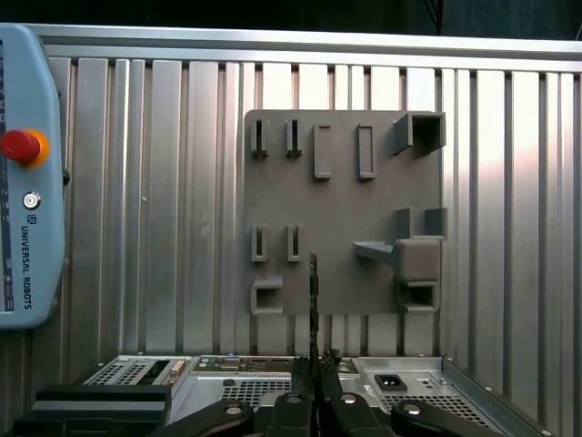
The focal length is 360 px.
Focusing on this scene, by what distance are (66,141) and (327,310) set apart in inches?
12.88

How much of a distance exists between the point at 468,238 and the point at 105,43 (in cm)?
44.7

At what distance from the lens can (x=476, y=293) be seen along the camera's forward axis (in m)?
0.390

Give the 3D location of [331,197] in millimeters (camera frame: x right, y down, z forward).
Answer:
(44, -28, 380)

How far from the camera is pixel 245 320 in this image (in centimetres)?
38.1

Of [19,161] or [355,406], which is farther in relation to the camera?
[19,161]

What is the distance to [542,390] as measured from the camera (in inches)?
15.37

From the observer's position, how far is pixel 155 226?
38.0cm

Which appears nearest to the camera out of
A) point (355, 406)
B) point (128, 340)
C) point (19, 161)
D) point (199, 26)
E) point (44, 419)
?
point (355, 406)

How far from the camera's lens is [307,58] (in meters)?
0.389

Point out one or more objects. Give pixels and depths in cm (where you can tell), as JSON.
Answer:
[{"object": "stick", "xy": [314, 295]}, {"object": "teach pendant", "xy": [27, 182], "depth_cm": 33.6}]

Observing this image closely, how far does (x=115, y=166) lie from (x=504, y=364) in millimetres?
470

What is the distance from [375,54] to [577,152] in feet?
0.830

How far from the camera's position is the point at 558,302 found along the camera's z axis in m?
0.393

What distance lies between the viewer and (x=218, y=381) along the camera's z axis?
31.3 cm

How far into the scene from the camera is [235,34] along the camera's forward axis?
38.6cm

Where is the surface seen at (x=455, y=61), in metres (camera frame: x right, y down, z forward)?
(0.182, -0.179, 0.394)

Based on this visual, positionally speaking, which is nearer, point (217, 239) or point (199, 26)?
point (217, 239)
